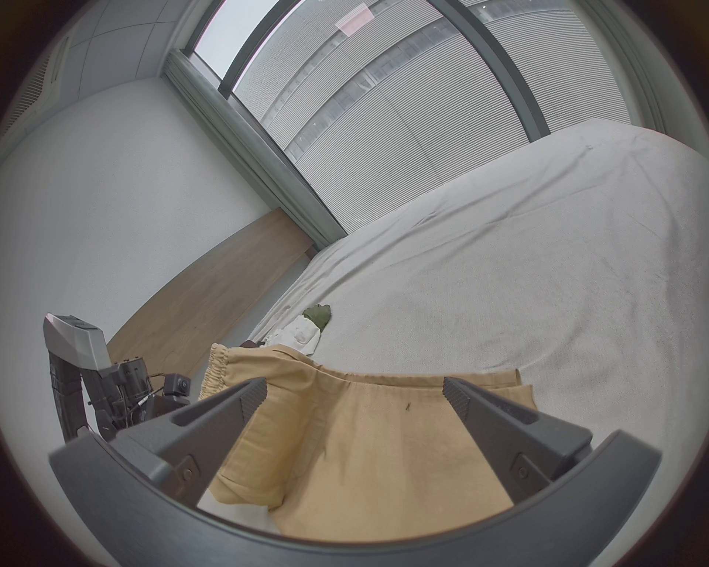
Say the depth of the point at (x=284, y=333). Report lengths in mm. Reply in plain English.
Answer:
The point at (x=284, y=333) sits 480 millimeters from the camera.
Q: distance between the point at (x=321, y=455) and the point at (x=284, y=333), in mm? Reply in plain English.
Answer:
The distance separating the point at (x=321, y=455) and the point at (x=284, y=333) is roughly 331 millimeters.
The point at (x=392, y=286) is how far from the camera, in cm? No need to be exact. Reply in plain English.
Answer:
The range from the camera to the point at (x=392, y=286) is 42 centimeters.
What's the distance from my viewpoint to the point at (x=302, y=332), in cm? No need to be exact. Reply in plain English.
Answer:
The camera is separated from the point at (x=302, y=332) by 45 centimeters.
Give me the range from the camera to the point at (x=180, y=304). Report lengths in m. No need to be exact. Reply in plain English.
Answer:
Measured from the camera, the point at (x=180, y=304) is 0.72 meters away.
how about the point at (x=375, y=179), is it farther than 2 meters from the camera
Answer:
no
